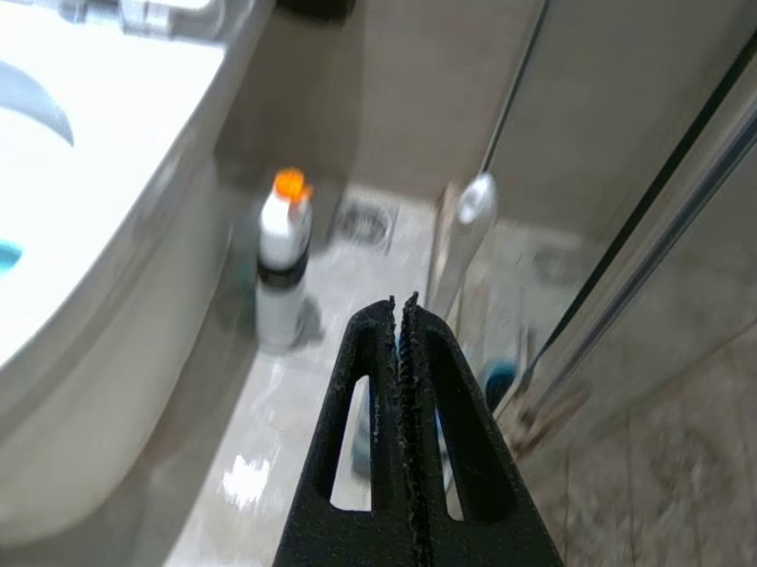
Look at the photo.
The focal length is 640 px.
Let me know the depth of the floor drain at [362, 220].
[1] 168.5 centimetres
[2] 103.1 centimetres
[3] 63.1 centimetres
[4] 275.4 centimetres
2
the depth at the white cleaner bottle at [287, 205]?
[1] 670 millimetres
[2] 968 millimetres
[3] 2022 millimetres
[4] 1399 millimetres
1
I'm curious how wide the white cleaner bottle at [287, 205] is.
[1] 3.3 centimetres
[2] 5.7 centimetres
2
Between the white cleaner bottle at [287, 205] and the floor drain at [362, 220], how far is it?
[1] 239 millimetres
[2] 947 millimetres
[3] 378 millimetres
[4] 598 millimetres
3
